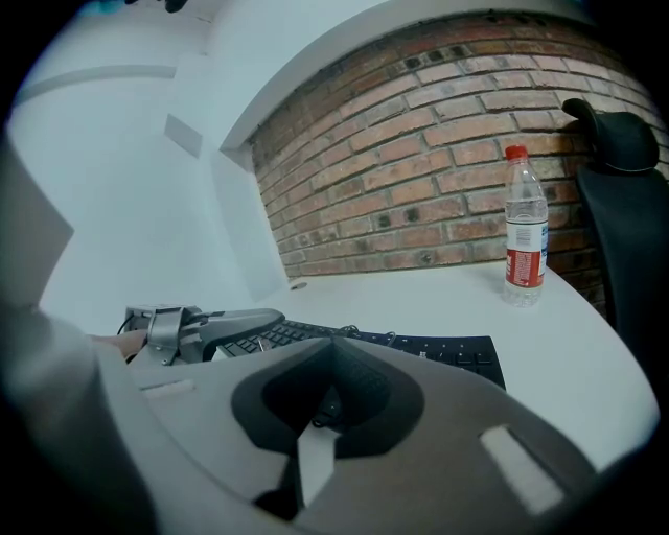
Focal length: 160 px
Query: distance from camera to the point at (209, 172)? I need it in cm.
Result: 50.5 centimeters
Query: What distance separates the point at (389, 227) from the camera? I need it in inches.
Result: 17.0 inches
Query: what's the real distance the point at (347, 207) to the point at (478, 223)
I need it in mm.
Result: 365 millimeters
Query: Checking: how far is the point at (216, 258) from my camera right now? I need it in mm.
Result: 544 millimeters
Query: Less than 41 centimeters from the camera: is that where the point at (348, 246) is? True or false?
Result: false
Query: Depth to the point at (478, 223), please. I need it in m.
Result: 0.301 meters
